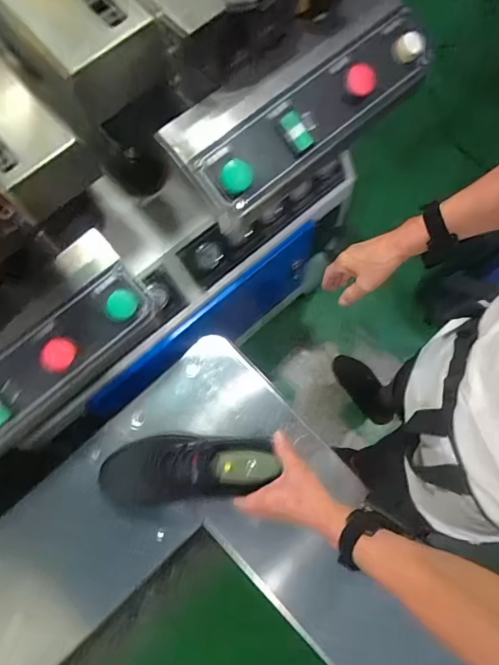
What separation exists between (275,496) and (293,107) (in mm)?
523

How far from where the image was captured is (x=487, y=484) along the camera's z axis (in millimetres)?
380

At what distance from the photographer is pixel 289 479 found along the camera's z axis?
0.516 m

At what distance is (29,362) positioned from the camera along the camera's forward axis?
59.3cm

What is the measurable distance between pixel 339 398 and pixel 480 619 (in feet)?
3.345

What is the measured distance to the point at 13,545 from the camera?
693mm

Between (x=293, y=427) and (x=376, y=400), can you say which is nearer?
(x=293, y=427)

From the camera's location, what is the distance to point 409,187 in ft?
5.582

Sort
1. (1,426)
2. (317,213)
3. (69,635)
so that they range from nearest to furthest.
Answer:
(1,426) < (69,635) < (317,213)

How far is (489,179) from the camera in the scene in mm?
467

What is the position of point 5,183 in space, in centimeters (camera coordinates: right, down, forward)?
(-31.0, -18.8, 55.9)

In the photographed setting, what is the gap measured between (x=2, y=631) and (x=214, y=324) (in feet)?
2.563

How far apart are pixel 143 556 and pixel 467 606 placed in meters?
0.517

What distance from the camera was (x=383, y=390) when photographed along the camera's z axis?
3.863 ft

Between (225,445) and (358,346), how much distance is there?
88.6cm

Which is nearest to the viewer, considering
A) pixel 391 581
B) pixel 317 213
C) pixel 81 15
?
pixel 391 581

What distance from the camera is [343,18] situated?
2.121 ft

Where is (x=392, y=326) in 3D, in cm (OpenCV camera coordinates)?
(47.6, -1.6, 136.4)

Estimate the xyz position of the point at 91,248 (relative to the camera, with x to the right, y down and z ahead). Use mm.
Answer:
(-237, -124, 647)

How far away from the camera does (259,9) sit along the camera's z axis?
52.8 centimetres

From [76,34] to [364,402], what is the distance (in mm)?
1128

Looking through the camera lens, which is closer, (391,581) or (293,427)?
(391,581)

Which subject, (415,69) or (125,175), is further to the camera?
(125,175)
